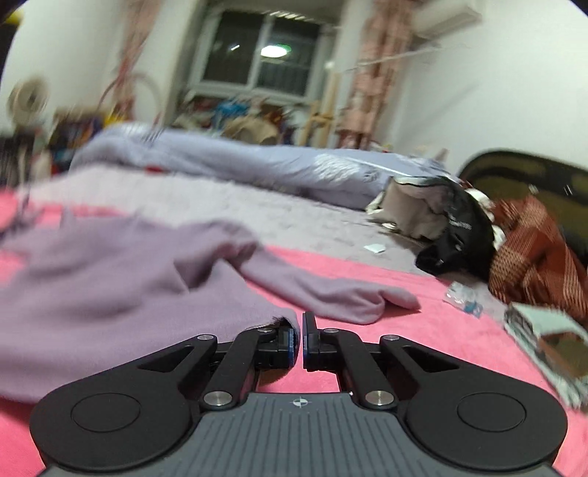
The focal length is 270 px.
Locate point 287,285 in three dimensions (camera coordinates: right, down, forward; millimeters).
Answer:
(-19, 43, 376)

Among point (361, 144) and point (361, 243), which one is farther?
point (361, 144)

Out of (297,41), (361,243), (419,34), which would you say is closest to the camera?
(361,243)

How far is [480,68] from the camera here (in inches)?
48.70

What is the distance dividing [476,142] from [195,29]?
2.791 meters

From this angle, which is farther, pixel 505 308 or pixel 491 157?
pixel 491 157

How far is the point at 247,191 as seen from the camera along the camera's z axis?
919mm

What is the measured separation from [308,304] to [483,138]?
1.650 meters

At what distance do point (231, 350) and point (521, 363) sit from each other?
45.5 centimetres

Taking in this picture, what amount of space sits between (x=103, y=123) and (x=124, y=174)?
4.510ft

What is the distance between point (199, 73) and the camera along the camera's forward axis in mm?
2467

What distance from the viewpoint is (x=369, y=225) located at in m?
0.913

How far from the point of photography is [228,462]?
3.7cm

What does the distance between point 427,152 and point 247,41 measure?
2.394m

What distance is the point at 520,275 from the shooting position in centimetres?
54.4

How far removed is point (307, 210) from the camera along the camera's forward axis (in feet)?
2.914

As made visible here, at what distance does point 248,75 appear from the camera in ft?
8.614

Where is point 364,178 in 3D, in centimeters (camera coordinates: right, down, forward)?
(24.6, -29.3, 101.7)

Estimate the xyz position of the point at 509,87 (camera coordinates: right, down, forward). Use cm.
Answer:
(122.4, -98.3, 103.0)

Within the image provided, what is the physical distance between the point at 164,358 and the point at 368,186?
3.405 ft

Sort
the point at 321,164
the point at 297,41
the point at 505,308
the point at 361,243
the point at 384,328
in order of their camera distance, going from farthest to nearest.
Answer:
1. the point at 297,41
2. the point at 321,164
3. the point at 361,243
4. the point at 505,308
5. the point at 384,328

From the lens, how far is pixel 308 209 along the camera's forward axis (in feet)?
2.957

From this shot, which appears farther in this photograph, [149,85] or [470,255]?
[149,85]
